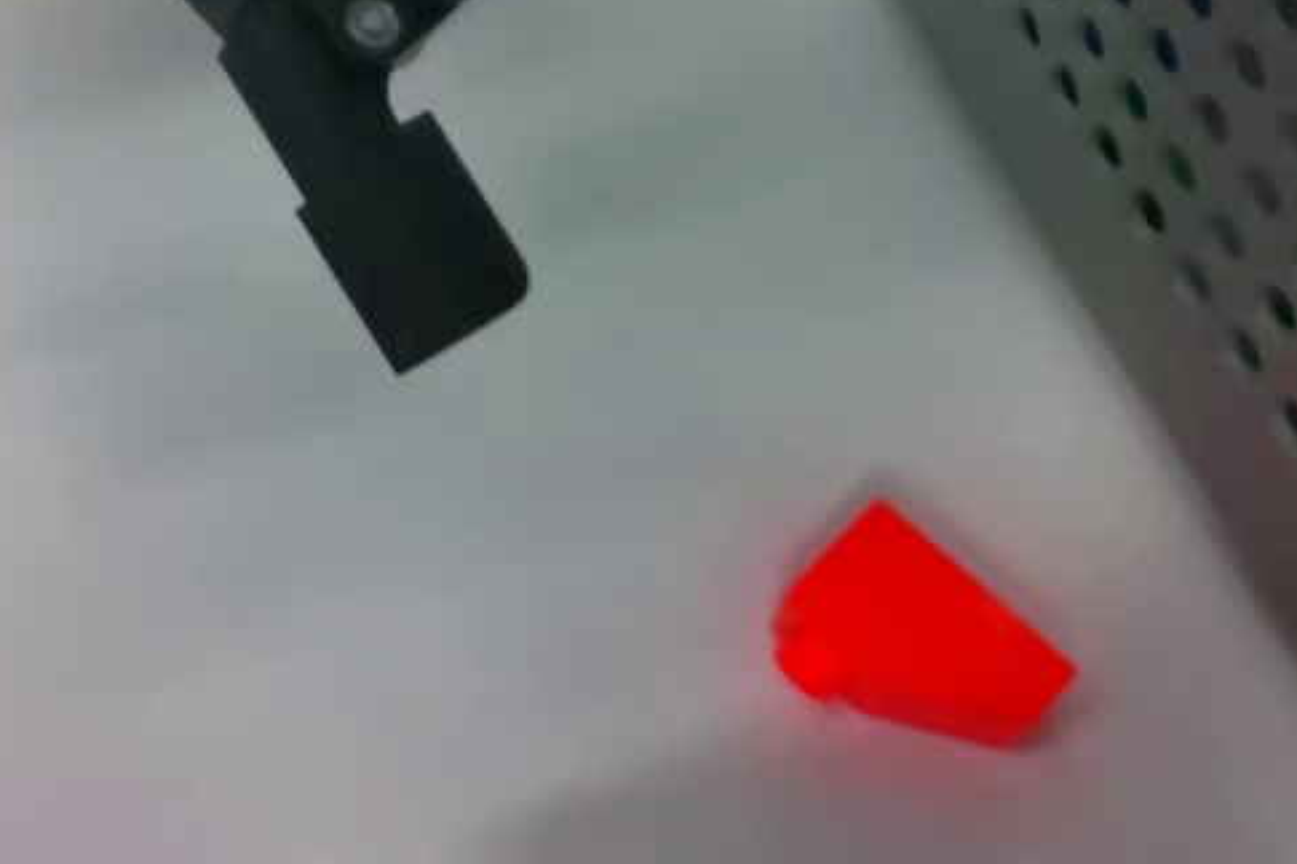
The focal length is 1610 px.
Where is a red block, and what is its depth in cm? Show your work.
Pixel: (921, 627)
Edge pixels: (866, 713), (980, 582)
Size in the image = √((980 − 866)² + (713 − 582)²) = 174 px
True size ≈ 2.2 cm
Distance = focal length × true size ÷ size in the image = 1610 × 2.2 ÷ 174 = 20.4 cm
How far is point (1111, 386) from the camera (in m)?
0.226
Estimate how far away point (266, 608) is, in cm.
21.6
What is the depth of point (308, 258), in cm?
24.3
